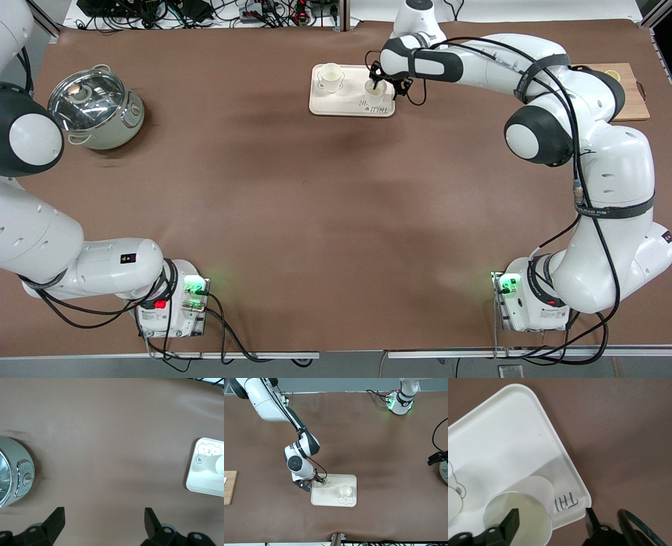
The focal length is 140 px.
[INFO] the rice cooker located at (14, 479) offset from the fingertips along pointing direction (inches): 9.0
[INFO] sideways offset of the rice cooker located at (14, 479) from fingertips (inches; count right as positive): -11.0
